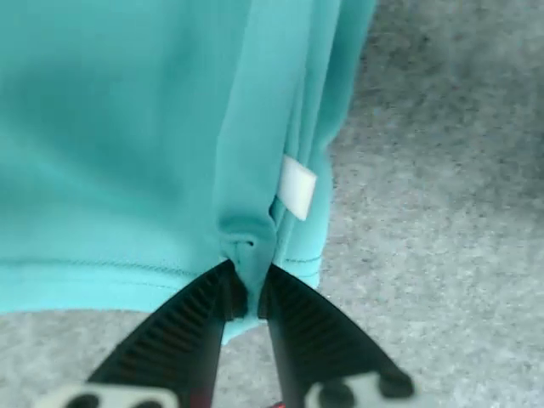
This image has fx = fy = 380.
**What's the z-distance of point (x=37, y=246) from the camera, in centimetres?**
about 14.0 cm

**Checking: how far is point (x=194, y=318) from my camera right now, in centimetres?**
about 9.9 cm

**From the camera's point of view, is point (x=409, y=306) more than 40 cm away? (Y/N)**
N

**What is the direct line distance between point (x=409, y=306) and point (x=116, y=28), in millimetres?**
about 172 mm

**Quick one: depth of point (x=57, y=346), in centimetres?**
about 16.4 cm

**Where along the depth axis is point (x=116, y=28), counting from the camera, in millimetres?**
about 122 mm

